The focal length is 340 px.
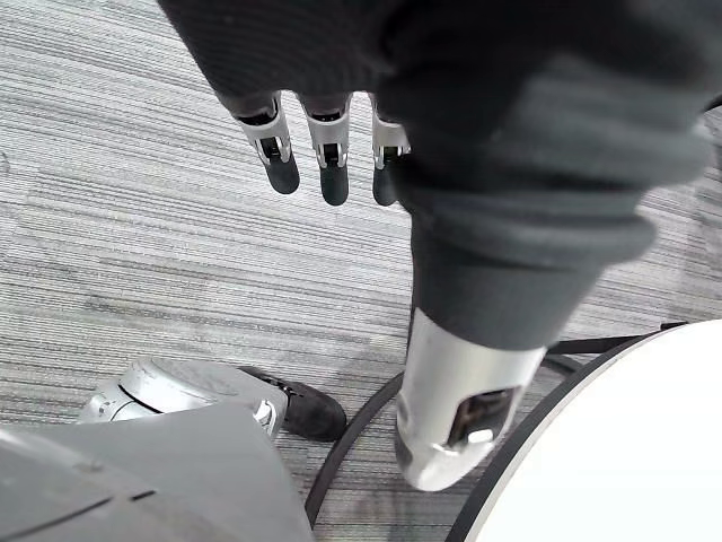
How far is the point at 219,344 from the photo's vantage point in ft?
1.803

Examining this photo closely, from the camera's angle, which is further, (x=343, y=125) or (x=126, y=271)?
(x=126, y=271)

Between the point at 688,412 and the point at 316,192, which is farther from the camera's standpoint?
the point at 316,192

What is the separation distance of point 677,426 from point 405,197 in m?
0.325

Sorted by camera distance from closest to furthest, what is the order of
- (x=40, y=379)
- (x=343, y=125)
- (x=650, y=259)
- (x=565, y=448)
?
(x=343, y=125) → (x=565, y=448) → (x=40, y=379) → (x=650, y=259)

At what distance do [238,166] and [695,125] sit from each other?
0.673m

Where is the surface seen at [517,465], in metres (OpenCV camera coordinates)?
(0.095, 0.120, 0.222)

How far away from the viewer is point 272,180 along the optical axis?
0.183m

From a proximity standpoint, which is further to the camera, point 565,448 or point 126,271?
point 126,271

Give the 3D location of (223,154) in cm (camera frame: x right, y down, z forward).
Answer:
(-26.8, -23.2, 62.5)

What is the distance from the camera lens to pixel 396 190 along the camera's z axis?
70 mm

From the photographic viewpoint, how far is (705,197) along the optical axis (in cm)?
95.1

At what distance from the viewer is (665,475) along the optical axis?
247 mm

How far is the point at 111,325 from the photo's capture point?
518 millimetres

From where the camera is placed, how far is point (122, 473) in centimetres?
13.5

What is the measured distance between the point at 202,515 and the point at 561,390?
0.816ft

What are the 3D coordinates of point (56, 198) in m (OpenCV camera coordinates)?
(-0.493, -0.130, 0.535)

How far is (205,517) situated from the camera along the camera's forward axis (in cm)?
13.4

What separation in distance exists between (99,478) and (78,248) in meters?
0.548

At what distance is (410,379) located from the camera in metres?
0.082

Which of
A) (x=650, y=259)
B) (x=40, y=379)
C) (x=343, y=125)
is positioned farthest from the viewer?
(x=650, y=259)

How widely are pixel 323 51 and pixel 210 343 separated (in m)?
0.560

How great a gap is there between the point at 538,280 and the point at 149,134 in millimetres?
712
